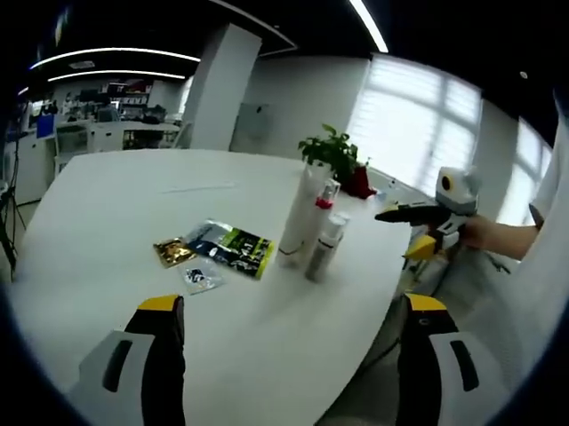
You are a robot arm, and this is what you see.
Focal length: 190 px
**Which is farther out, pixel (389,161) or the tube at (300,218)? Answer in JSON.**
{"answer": "pixel (389,161)"}

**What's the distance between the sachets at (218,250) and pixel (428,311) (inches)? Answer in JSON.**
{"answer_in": 13}

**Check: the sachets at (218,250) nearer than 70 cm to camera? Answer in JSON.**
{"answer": true}

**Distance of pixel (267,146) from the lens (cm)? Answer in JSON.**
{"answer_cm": 330}

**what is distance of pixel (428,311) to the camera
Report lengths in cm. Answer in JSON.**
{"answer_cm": 7}

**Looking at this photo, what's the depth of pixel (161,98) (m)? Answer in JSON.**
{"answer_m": 3.91}

